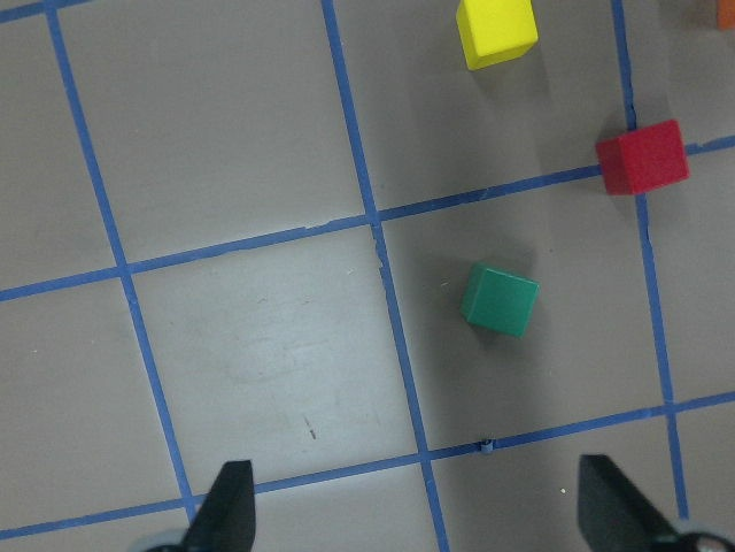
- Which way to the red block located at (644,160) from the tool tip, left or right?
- right
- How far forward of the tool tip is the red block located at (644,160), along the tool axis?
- 285mm
